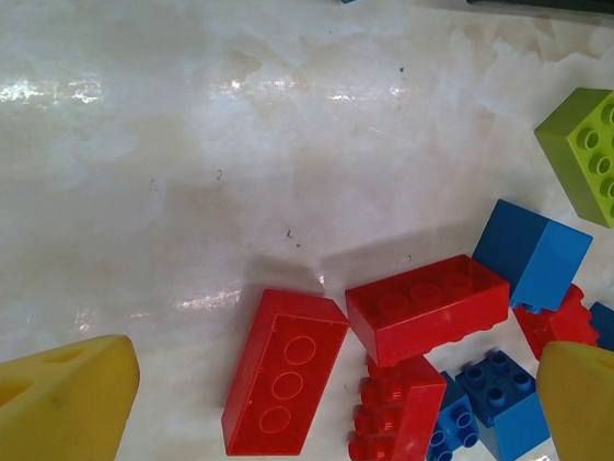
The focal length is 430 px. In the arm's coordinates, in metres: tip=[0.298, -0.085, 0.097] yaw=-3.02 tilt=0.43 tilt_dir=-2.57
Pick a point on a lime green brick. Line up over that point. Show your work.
Lime green brick: pixel (586, 139)
Going straight down, the gripper lands at: (255, 237)
Offset right in the image ≈ 0.140 m
Offset up in the image ≈ 0.035 m
Image right, in the arm's axes = (cos(yaw), sin(yaw)) = (cos(-3.02), sin(-3.02)) = (-0.993, -0.121)
Image up, in the arm's axes = (-sin(yaw), cos(yaw)) = (0.121, -0.993)
Move = offset right × image right + offset up × image up = 0.140 × (-0.993, -0.121) + 0.035 × (0.121, -0.993) = (-0.135, -0.052) m
Target = tip + move = (0.298, -0.085) + (-0.135, -0.052) = (0.163, -0.137) m
Length of the move = √((-0.135)² + (-0.052)²) = 0.145 m
Lined up to begin with (within 0.02 m)? 0.145 ≥ 0.02, so no
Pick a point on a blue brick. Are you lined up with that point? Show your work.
Blue brick: pixel (532, 250)
Going straight down, the gripper lands at: (255, 237)
Offset right in the image ≈ 0.111 m
Offset up in the image ≈ -0.009 m
Image right, in the arm's axes = (cos(yaw), sin(yaw)) = (cos(-3.02), sin(-3.02)) = (-0.993, -0.121)
Image up, in the arm's axes = (-sin(yaw), cos(yaw)) = (0.121, -0.993)
Move = offset right × image right + offset up × image up = 0.111 × (-0.993, -0.121) + (-0.009) × (0.121, -0.993) = (-0.111, -0.004) m
Target = tip + move = (0.298, -0.085) + (-0.111, -0.004) = (0.187, -0.089) m
Length of the move = √((-0.111)² + (-0.004)²) = 0.111 m
Lined up (within 0.02 m)? 0.111 ≥ 0.02, so no
